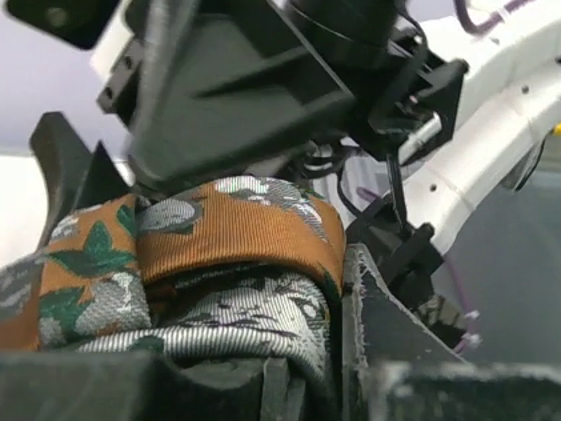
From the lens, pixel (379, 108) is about 32.1 cm away.
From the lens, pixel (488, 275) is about 67.7 cm away.
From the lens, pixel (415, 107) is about 33.4 cm away.
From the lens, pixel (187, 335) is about 8.2 cm away.
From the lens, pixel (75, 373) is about 3.5 cm away.
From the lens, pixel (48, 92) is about 74.3 cm away.
